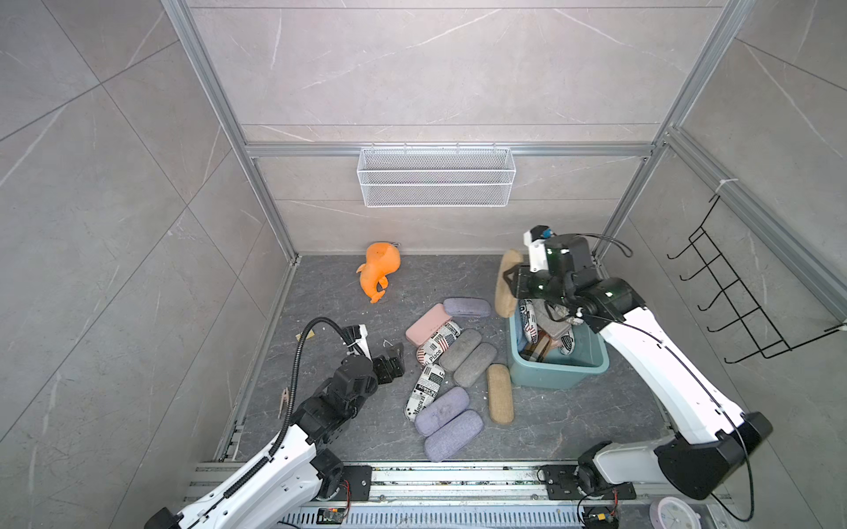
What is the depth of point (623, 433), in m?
0.828
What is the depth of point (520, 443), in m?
0.810
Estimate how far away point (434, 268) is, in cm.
119.0
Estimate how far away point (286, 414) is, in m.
0.531
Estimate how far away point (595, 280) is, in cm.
54.0
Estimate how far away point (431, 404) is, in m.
0.834
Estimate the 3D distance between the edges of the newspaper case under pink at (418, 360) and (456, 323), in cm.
16.4
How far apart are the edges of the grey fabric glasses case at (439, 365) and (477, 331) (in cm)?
15.9
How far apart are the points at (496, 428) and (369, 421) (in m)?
0.332
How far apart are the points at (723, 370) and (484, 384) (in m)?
0.562
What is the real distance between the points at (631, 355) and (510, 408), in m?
0.434
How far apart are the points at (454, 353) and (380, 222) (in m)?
0.549
